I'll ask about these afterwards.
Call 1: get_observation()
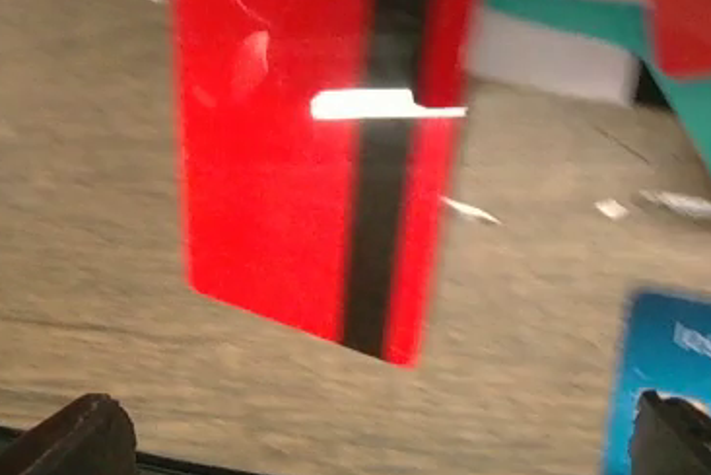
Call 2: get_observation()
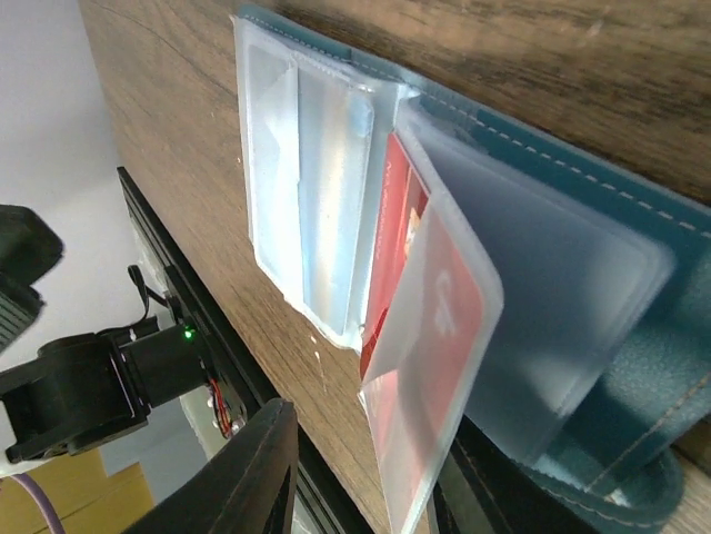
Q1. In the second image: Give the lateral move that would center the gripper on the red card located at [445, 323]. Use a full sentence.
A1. To be in line with the red card located at [445, 323], the fingertips should slide 0.5 inches to the right.

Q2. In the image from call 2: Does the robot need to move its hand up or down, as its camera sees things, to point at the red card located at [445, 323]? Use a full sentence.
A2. From the wrist cam's viewpoint, getting the tool on the red card located at [445, 323] means going up.

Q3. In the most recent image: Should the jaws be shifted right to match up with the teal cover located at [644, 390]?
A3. yes

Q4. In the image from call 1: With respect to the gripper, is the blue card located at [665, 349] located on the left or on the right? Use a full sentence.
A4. Measured against the claw, the blue card located at [665, 349] lies right.

